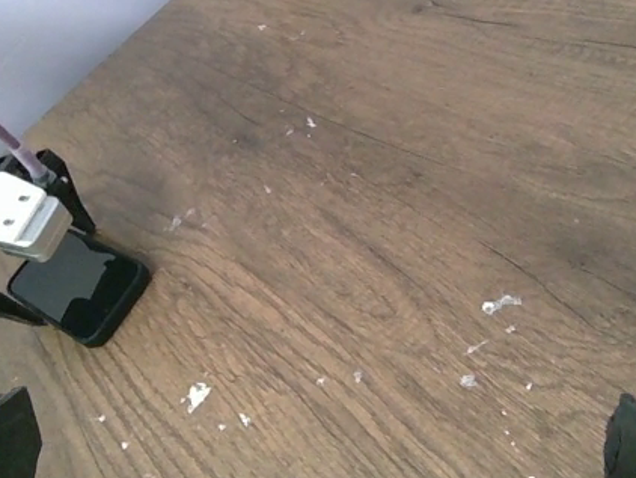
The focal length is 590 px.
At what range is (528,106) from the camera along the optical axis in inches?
15.66

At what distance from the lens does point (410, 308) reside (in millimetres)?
351

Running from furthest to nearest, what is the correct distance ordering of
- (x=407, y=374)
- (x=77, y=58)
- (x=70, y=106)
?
1. (x=77, y=58)
2. (x=70, y=106)
3. (x=407, y=374)

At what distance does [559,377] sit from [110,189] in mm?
435

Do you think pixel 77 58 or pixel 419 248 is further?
pixel 77 58

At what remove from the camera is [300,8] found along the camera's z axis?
0.600m

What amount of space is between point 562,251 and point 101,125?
1.658 feet

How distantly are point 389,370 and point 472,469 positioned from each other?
0.070m

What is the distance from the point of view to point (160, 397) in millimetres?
396

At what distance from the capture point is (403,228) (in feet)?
1.267

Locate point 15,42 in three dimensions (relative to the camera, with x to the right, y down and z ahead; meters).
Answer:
(-0.379, -0.246, 0.728)

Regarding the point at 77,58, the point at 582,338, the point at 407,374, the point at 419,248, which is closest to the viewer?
the point at 582,338

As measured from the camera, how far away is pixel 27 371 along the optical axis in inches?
18.41

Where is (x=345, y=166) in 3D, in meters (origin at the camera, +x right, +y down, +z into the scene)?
(0.021, -0.055, 0.442)

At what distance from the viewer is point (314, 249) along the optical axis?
40.9cm

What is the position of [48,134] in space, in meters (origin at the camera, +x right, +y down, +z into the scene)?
(-0.316, -0.122, 0.686)

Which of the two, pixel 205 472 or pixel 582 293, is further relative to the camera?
pixel 205 472

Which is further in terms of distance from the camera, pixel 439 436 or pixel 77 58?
pixel 77 58

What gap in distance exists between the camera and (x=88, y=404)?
42.0 cm

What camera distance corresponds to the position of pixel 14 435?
89 mm

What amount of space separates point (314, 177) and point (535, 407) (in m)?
0.234

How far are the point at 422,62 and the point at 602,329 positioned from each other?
10.35 inches

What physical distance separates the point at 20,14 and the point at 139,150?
30.2 centimetres
